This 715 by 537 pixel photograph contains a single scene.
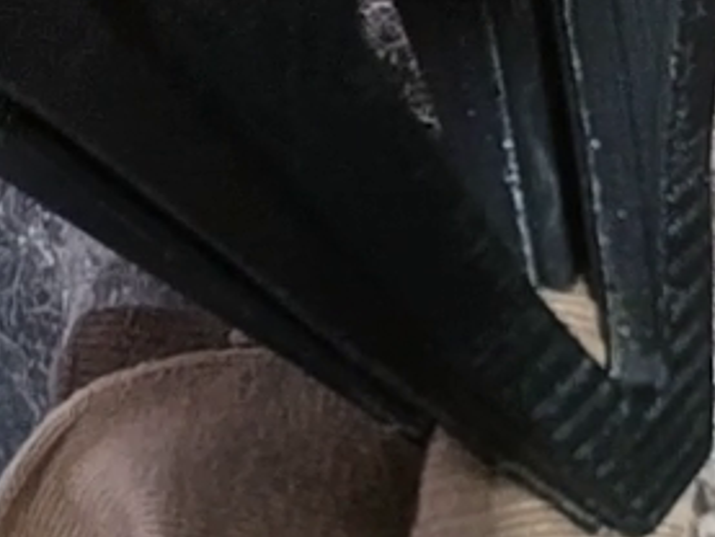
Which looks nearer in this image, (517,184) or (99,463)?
(517,184)

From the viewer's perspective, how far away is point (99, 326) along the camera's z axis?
0.134 m

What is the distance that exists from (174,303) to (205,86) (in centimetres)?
9.0

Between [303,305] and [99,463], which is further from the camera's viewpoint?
[99,463]

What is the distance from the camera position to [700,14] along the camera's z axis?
0.071 m

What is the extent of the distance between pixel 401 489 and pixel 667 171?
4.8cm

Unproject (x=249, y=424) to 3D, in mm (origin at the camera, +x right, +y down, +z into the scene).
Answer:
(-14, 19, 109)

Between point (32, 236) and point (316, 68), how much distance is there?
0.112 metres

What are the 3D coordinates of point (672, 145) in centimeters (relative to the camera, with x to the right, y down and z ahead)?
(2.6, -1.1, 7.2)

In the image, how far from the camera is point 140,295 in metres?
0.133

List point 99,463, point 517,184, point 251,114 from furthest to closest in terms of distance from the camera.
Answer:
point 99,463
point 517,184
point 251,114

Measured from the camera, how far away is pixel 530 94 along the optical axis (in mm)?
75

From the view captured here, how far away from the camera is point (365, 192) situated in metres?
0.053

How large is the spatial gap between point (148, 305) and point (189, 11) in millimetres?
95

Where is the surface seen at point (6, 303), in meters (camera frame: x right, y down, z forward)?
(-0.060, 0.004, 0.144)

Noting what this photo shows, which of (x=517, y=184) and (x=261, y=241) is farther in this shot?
(x=517, y=184)

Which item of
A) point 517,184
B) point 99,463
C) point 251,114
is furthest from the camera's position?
point 99,463

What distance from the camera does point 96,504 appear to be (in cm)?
11.6

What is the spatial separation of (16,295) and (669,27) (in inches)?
4.48

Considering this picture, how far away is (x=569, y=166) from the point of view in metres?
0.076

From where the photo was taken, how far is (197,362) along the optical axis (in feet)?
0.392

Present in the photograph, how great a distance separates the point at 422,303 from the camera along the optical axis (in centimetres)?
5.9

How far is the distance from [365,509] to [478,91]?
4.9cm
